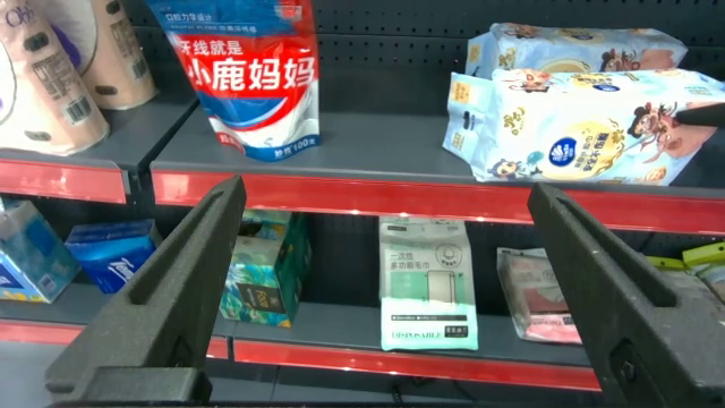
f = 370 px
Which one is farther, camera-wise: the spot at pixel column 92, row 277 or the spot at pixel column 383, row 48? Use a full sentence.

Depth comparison of the spot at pixel column 92, row 277 and the spot at pixel column 383, row 48: the farther is the spot at pixel column 92, row 277.

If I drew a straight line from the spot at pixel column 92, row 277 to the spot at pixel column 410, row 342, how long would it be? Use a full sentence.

The spot at pixel column 92, row 277 and the spot at pixel column 410, row 342 are 22.5 inches apart.

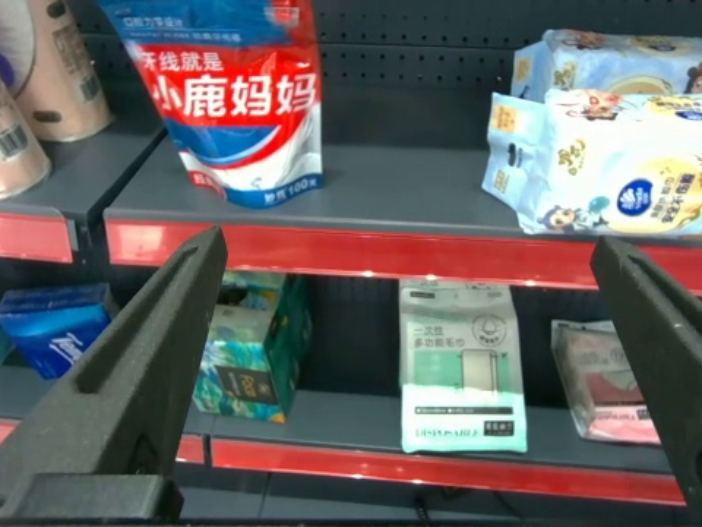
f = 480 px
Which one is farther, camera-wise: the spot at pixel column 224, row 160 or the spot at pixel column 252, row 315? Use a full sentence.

Depth comparison of the spot at pixel column 224, row 160 and the spot at pixel column 252, row 315: the farther is the spot at pixel column 252, row 315.

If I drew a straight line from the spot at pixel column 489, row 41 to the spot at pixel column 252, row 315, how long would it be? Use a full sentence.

The spot at pixel column 489, row 41 and the spot at pixel column 252, row 315 are 16.4 inches apart.

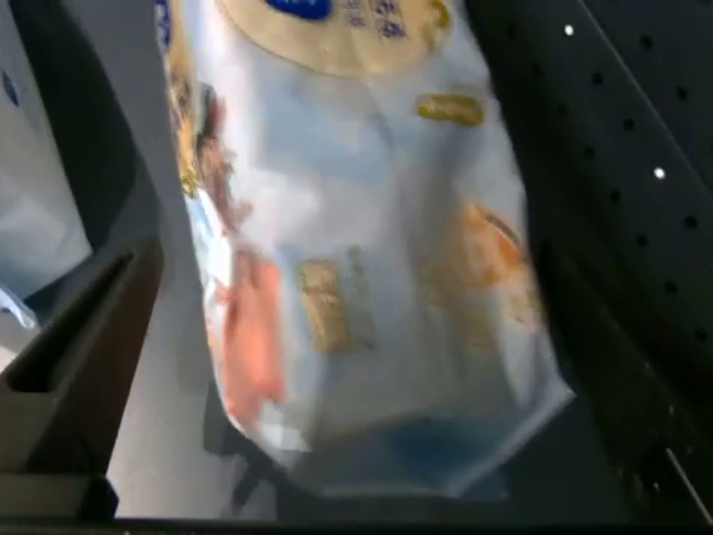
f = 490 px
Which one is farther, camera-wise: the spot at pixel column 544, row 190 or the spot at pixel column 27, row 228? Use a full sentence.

Depth comparison of the spot at pixel column 544, row 190 and the spot at pixel column 27, row 228: the farther is the spot at pixel column 544, row 190.

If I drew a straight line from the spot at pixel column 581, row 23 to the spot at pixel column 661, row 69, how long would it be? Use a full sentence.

The spot at pixel column 581, row 23 and the spot at pixel column 661, row 69 are 1.5 inches apart.

